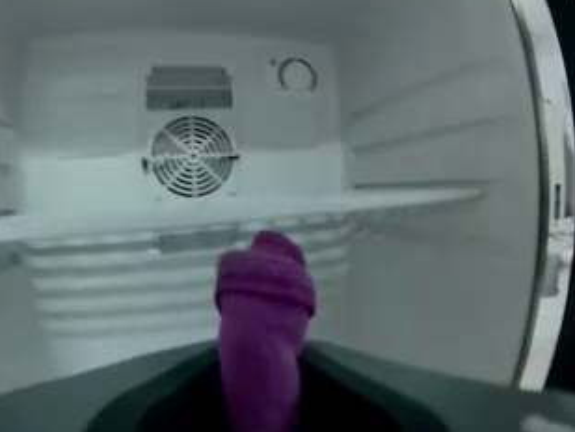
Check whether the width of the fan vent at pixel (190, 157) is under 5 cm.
No
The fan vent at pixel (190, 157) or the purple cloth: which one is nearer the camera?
purple cloth
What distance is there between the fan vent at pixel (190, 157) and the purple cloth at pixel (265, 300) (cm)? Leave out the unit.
20.2
